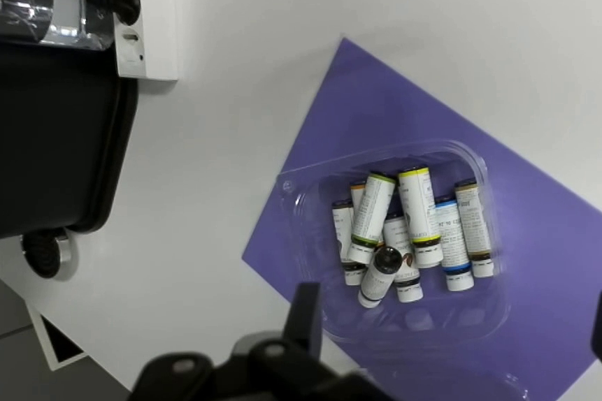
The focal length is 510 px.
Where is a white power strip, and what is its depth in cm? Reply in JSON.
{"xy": [146, 38], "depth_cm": 50.7}
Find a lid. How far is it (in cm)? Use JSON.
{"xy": [460, 281], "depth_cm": 42.5}
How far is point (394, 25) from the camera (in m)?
0.422
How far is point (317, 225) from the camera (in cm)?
50.6
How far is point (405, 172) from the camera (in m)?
0.397
